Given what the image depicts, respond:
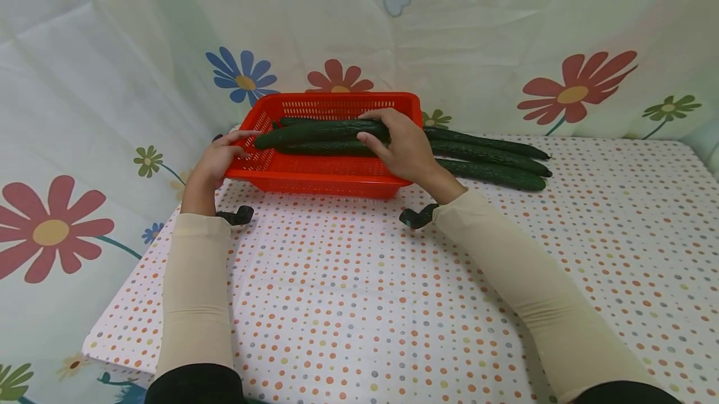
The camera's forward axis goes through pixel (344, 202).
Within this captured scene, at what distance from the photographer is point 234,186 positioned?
58.8 cm

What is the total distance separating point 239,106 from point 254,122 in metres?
0.162

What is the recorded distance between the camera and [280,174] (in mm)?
565

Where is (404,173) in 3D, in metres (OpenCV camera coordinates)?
(0.084, -0.046, 0.375)

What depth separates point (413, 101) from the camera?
53.1 centimetres

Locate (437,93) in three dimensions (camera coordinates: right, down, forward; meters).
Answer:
(0.188, -0.246, 0.541)

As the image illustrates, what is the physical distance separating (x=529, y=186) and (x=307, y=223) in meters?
0.411

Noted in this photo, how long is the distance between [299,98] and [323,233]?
343 mm

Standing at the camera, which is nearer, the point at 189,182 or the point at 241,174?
the point at 189,182

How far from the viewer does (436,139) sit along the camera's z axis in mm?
564

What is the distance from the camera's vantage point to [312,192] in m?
0.560

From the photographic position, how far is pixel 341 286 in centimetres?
42.6

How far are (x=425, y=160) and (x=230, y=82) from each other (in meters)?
0.491

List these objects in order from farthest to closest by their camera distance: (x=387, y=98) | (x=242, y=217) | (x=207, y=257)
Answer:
(x=387, y=98), (x=242, y=217), (x=207, y=257)

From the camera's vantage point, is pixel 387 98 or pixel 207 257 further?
pixel 387 98

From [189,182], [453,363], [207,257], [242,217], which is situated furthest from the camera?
[242,217]

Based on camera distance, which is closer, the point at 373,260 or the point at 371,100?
the point at 373,260

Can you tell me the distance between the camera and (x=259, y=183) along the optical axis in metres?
0.557

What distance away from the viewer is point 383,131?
0.398 m

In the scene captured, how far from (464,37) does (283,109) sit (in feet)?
1.284

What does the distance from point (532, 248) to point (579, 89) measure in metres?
0.366

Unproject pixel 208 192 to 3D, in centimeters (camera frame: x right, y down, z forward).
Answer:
(-22.7, -1.9, 44.4)

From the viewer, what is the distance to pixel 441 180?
0.360 m
